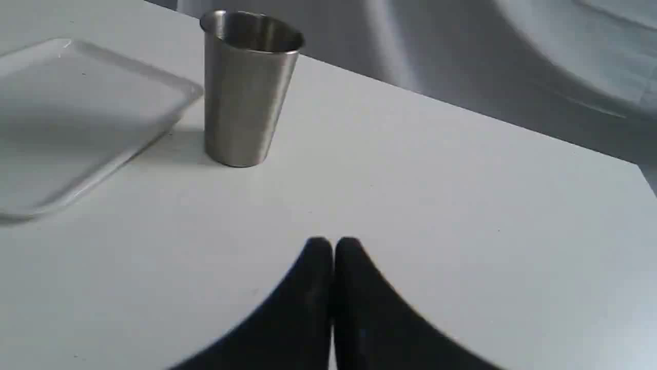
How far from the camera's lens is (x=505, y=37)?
1291 mm

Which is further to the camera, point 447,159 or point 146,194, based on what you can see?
point 447,159

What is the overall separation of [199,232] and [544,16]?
122.4 cm

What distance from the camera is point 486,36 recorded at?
1.297 metres

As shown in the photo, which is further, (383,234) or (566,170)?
(566,170)

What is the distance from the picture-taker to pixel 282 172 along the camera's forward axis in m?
0.441

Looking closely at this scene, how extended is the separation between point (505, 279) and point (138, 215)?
12.10 inches

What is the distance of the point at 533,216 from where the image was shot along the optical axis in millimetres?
499

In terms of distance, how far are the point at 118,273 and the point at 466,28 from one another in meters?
1.217

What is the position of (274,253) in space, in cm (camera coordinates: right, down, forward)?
(-4.2, 6.1, 35.2)

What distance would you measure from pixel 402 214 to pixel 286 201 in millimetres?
112

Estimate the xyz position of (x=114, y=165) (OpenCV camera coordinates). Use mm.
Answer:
(-177, -7, 379)

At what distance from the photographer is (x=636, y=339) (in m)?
0.386

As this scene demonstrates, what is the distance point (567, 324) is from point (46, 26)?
2.051ft

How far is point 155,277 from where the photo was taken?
30.6 centimetres

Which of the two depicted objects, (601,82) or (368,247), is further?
(601,82)

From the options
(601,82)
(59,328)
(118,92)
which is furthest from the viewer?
(601,82)

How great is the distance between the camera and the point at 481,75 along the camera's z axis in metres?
1.352

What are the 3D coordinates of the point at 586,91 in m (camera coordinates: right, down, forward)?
(0.733, -0.234, 1.321)

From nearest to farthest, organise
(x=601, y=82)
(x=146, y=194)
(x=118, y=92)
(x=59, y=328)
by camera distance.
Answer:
(x=59, y=328)
(x=146, y=194)
(x=118, y=92)
(x=601, y=82)

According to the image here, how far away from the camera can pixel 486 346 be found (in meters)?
0.335

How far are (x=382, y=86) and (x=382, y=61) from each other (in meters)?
0.707

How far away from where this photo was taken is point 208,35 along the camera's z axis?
36.3 centimetres
